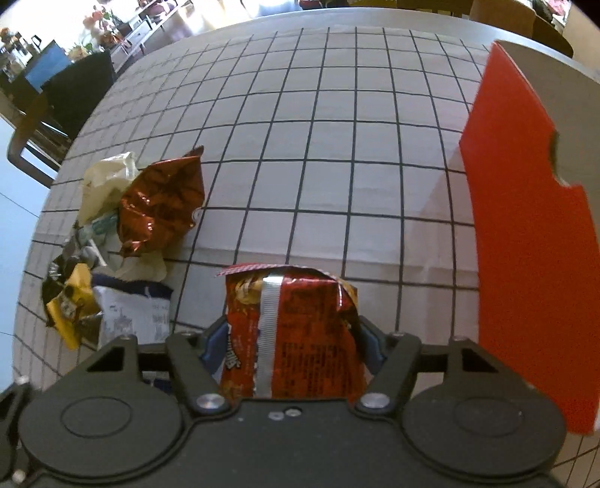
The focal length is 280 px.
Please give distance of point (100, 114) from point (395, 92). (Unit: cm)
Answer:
around 45.9cm
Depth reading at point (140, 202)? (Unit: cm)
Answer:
around 17.4cm
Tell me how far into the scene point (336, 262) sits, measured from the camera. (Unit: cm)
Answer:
around 18.7cm
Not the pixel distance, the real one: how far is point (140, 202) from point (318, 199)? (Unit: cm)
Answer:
around 13.1cm
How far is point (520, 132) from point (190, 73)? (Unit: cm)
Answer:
around 39.4cm
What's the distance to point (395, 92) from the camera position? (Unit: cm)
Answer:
around 23.1cm
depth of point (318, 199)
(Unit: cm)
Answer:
around 20.6cm
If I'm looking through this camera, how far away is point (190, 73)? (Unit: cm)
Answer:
around 31.5cm
